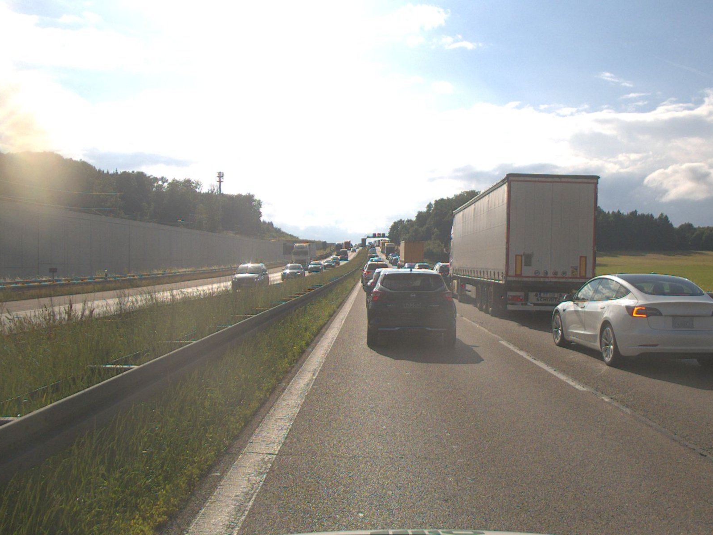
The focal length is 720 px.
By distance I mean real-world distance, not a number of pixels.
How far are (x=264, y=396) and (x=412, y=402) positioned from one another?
166 centimetres

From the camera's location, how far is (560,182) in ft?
65.4

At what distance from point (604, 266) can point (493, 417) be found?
1355cm

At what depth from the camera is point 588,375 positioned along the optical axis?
1024 cm

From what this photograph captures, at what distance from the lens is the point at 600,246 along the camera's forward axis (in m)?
20.0

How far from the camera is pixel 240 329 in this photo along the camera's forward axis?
981 cm

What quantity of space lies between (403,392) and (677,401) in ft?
10.6

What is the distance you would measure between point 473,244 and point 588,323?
48.5 ft

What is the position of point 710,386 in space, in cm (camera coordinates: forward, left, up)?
(939, -471, -151)

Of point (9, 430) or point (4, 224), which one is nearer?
point (9, 430)

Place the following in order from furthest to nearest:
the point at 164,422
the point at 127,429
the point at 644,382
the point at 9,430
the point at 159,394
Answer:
the point at 644,382
the point at 159,394
the point at 164,422
the point at 127,429
the point at 9,430

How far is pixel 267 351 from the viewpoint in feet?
34.3

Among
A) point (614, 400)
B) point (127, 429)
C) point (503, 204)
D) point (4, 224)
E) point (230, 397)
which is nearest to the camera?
point (127, 429)

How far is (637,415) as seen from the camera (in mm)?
7493

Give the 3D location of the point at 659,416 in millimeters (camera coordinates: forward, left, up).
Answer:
(7425, -3178, -1490)

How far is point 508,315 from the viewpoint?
22.7 metres

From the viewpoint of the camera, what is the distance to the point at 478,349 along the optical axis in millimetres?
13375

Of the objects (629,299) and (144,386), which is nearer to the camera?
(144,386)

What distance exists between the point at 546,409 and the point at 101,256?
64.1 meters

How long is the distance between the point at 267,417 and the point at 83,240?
195 ft

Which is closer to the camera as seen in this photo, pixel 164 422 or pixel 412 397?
pixel 164 422

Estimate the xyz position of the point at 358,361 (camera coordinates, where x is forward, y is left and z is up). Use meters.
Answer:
(11.72, -0.04, -1.45)

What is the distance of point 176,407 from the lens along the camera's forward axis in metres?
5.80
